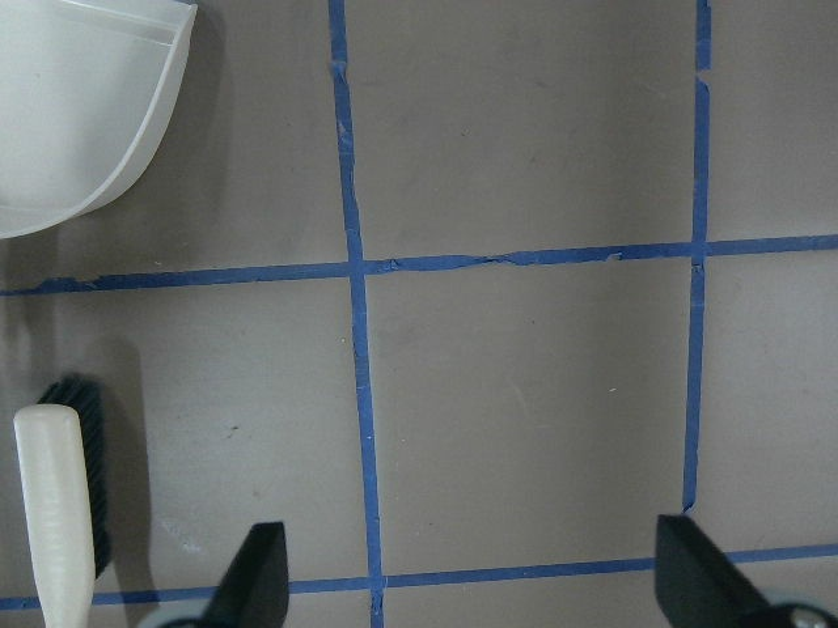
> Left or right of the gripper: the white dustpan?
The white dustpan is positioned to the gripper's left.
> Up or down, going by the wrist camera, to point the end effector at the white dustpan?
In the gripper's camera frame, the direction toward the white dustpan is up.
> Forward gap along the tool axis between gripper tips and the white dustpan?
Projected onto the approach axis, the distance from the fingertips to the white dustpan comes to 248 mm.
